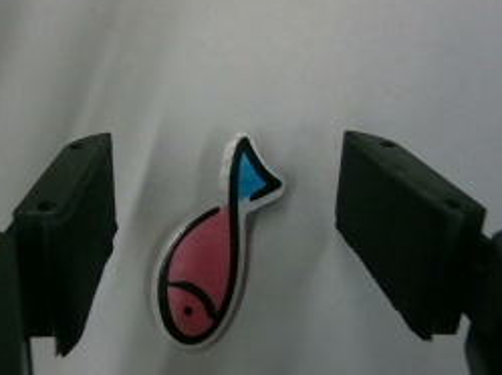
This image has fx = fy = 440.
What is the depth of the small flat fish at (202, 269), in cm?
11.2
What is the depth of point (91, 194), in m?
0.079
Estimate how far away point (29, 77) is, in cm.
13.1
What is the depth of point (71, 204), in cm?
6.9
